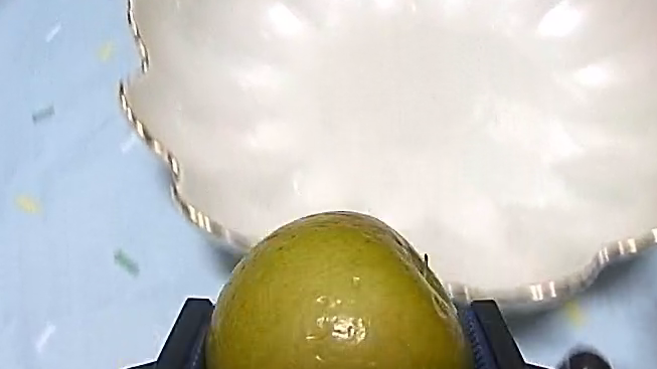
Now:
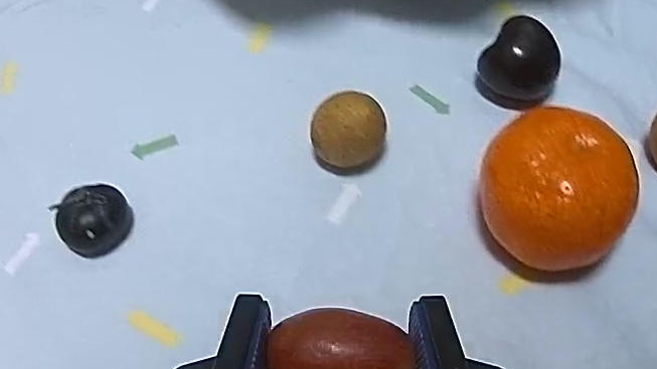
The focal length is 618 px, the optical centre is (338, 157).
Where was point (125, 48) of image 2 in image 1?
out of view
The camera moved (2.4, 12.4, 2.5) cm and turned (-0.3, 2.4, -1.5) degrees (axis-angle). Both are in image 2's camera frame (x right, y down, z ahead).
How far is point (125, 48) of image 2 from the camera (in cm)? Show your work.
Same point in image 1: out of view, so can't triangulate
Depth ≈ 21.4 cm
